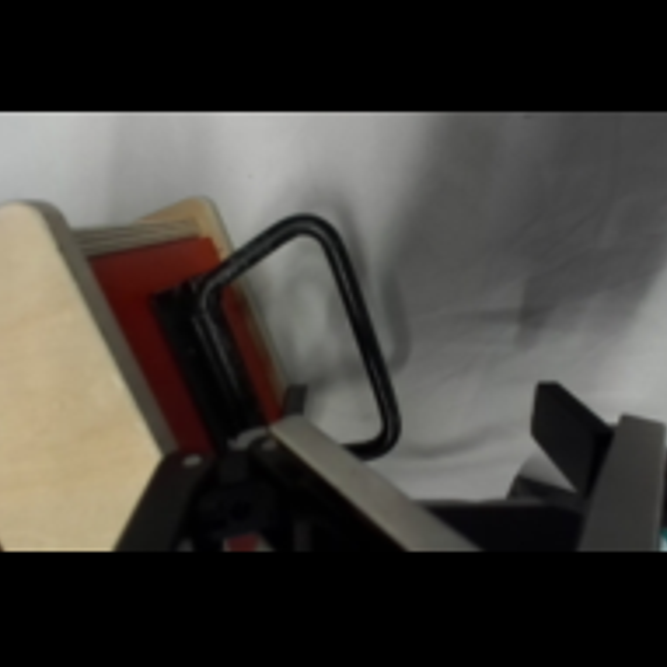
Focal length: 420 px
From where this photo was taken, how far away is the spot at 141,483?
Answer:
123 mm.
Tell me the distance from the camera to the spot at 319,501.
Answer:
90 mm.
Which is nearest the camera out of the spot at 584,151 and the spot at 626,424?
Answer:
The spot at 626,424.
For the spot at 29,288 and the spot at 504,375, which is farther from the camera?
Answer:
The spot at 504,375.
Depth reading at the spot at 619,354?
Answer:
197 mm.
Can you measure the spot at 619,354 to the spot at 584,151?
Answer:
93 mm.
